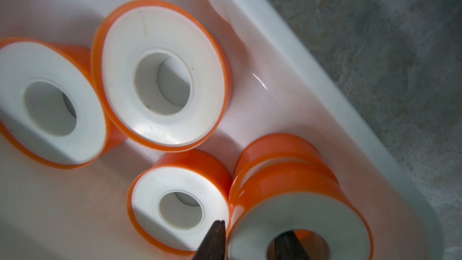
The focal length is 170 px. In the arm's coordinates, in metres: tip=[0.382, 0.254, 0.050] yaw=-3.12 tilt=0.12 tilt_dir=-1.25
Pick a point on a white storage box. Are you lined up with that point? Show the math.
White storage box: at (71, 240)
Where the gripper would land: (247, 229)
Error right in the image: about -0.107 m
Error up in the image: about -0.014 m
Image right, in the arm's axes = (cos(yaw), sin(yaw)) = (cos(-3.12), sin(-3.12)) = (-1.000, -0.022)
Image up, in the arm's axes = (-sin(yaw), cos(yaw)) = (0.022, -1.000)
Move = error right * image right + error up * image up = -0.107 * (-1.000, -0.022) + (-0.014) * (0.022, -1.000) = (0.107, 0.016) m
Target = tip + move = (0.382, 0.254) + (0.107, 0.016) = (0.489, 0.270) m
Distance to move = sqrt(0.107^2 + 0.016^2) = 0.108 m
Lined up (within 0.02 m)? 0.108 >= 0.02, so no
